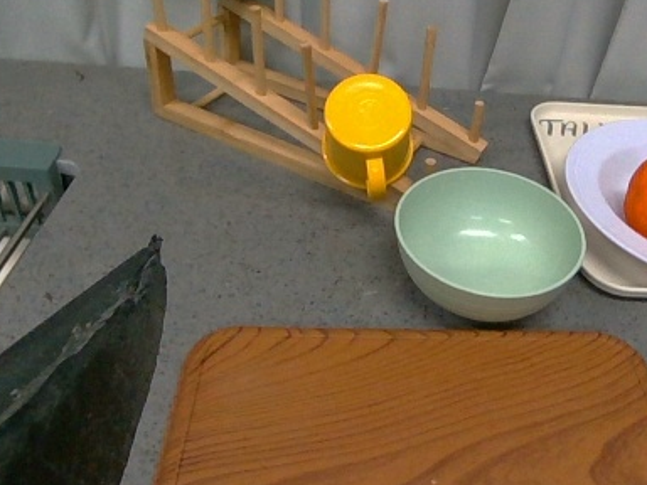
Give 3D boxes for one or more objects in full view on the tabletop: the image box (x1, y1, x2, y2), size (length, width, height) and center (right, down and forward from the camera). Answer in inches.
1. light green bowl: [394, 167, 585, 322], [5.3, 5.3, 2.2], [4.8, 0.4, 19.6] in

